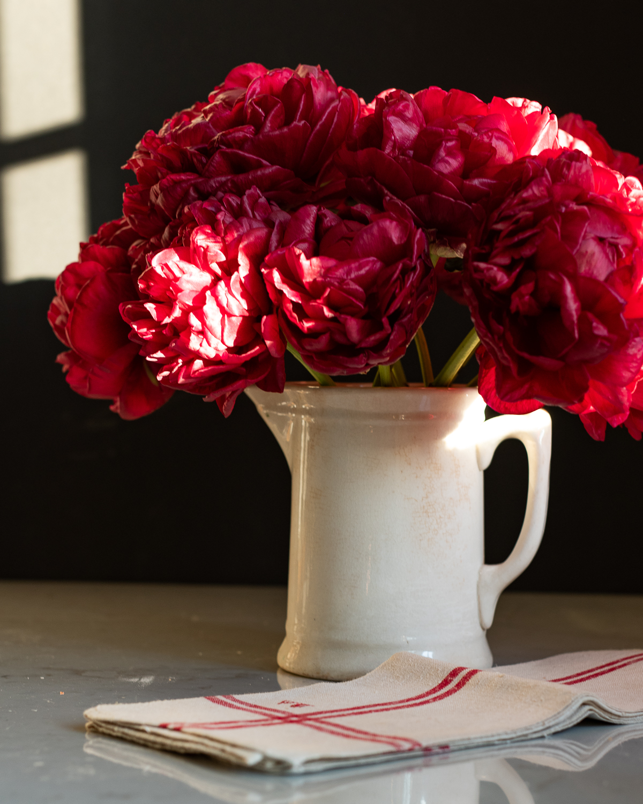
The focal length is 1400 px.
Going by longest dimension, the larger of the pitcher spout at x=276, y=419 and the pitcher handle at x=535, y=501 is the pitcher handle.
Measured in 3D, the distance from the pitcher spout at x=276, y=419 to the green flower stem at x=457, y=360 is 123 millimetres.
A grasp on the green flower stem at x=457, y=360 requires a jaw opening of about 10 millimetres.
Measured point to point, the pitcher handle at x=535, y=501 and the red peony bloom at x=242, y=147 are 289 millimetres apart.
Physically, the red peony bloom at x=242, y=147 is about 151 millimetres in length.
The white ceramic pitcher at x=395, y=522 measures 173 millimetres across.
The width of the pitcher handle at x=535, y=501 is 47 millimetres.
